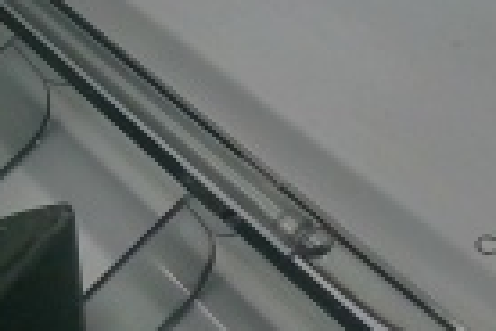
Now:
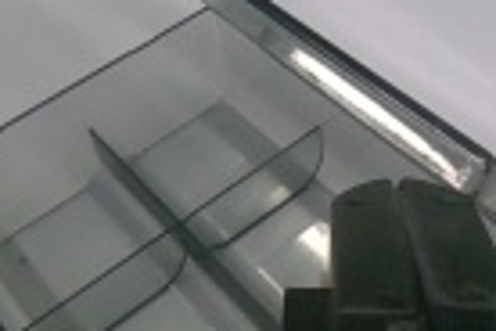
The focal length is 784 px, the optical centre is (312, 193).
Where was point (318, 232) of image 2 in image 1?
hidden
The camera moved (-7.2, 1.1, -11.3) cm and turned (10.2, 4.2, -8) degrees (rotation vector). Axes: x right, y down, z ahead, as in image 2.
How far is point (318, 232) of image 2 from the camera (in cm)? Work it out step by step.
In image 1: hidden, so can't triangulate
Estimated depth ≈ 27.4 cm
